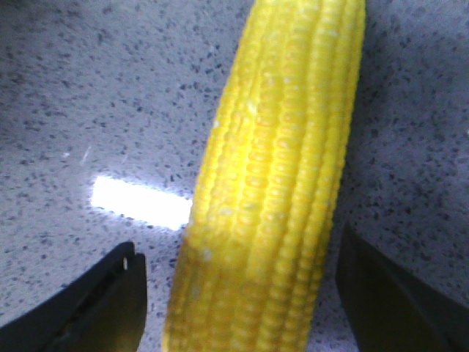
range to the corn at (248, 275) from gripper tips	0.3 cm
